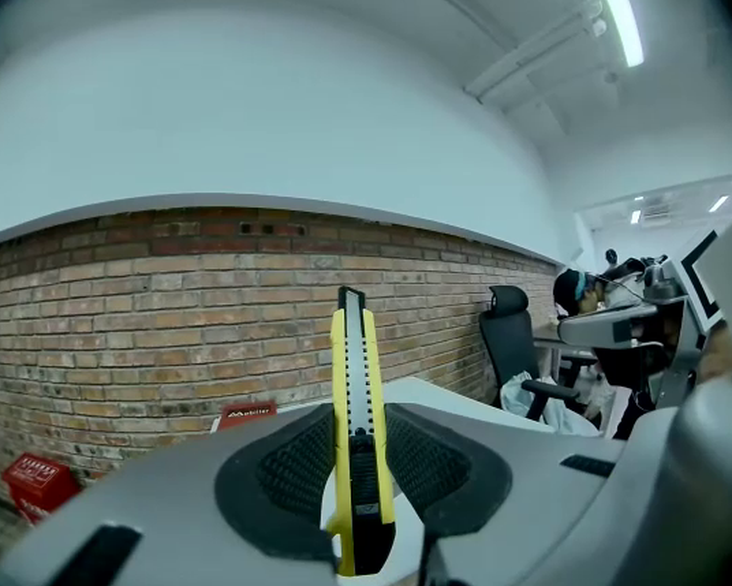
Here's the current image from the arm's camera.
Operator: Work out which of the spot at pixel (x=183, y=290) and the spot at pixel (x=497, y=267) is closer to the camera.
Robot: The spot at pixel (x=183, y=290)
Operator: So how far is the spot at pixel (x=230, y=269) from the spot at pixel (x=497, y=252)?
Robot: 1.532 m
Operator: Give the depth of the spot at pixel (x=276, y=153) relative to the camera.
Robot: 0.531 m
